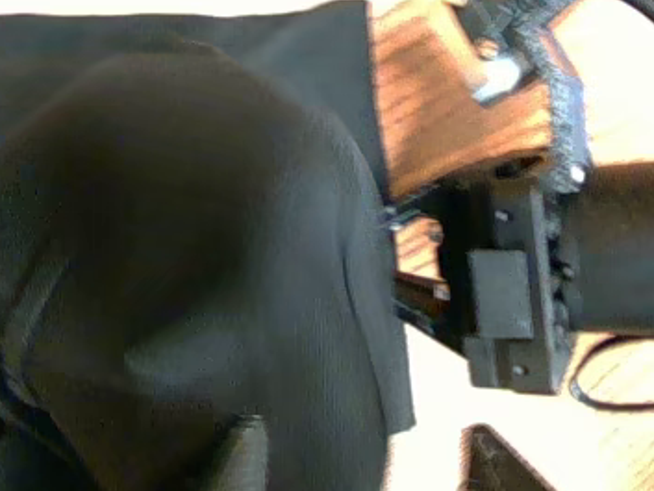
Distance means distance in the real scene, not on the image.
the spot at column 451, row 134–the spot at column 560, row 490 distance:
221 millimetres
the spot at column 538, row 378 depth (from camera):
170 millimetres
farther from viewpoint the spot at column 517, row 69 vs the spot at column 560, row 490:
the spot at column 560, row 490
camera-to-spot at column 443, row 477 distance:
318 millimetres
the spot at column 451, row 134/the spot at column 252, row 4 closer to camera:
the spot at column 252, row 4
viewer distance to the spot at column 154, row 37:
237 millimetres
